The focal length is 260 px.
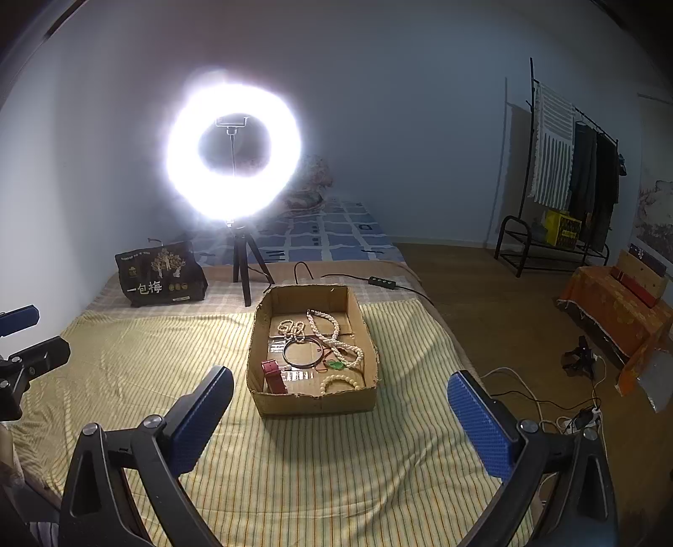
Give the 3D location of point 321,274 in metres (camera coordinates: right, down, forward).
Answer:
(-0.046, -0.052, 0.713)

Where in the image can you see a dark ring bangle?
(301,354)

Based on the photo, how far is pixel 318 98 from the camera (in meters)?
1.370

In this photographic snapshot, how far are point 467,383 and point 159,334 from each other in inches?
22.45

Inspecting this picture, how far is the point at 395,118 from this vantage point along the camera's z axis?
1473 millimetres

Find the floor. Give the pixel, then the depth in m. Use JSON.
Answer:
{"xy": [554, 375], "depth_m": 0.755}

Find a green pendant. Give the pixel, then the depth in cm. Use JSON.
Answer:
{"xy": [335, 365], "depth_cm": 41.1}

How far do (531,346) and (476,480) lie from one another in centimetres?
98.5

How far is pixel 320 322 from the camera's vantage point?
1.671ft

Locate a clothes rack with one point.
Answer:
[564, 168]

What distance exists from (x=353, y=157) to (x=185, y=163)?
1.426m

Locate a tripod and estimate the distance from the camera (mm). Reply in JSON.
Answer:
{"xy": [234, 168], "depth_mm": 470}

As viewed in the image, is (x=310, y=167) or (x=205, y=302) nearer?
(x=205, y=302)

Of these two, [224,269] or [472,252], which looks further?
[472,252]

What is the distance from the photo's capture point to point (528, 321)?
1.089 metres

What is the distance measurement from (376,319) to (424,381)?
0.577 feet

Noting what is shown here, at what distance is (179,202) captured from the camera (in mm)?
1096

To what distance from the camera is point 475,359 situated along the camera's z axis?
88.6 cm

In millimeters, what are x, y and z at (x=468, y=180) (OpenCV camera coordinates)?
(1029, -887, 1725)

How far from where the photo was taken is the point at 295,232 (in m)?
1.093

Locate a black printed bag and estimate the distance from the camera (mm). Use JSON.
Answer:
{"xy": [160, 276], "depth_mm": 528}

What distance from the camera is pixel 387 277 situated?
69.7 cm
